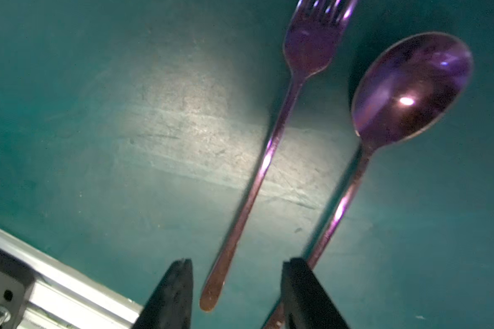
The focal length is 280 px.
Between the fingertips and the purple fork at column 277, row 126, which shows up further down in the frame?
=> the fingertips
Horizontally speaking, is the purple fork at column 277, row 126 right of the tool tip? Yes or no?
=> yes
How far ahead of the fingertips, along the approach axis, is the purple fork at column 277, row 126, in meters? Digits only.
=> 0.068
